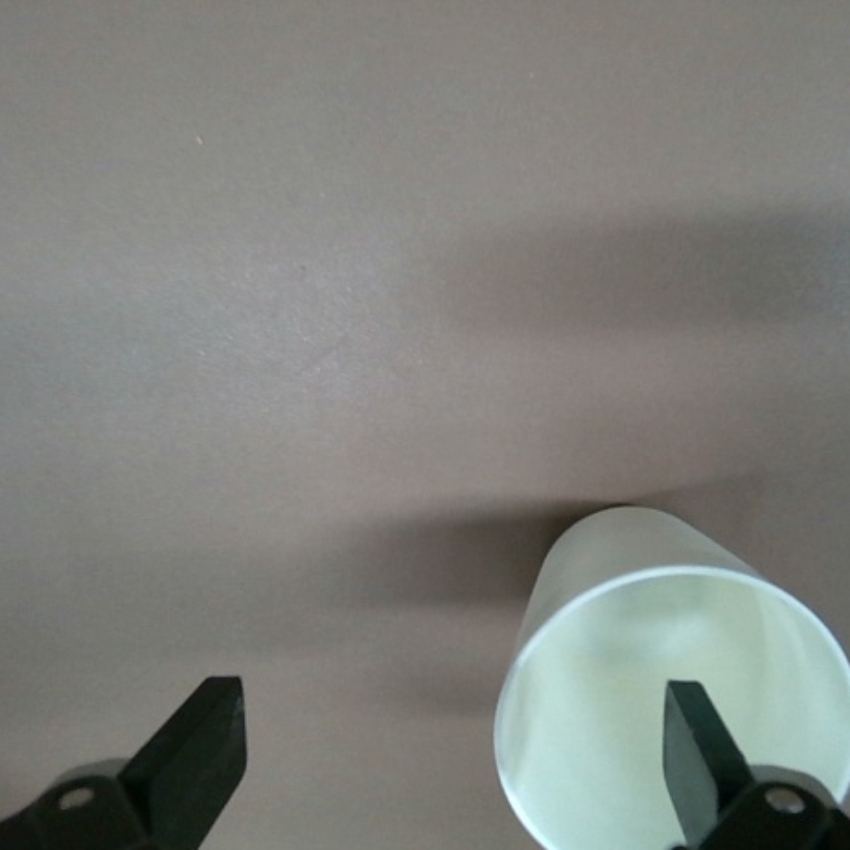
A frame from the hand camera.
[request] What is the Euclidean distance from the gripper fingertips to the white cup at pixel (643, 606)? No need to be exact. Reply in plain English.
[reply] The white cup at pixel (643, 606) lies roughly 3 in from the fingertips.
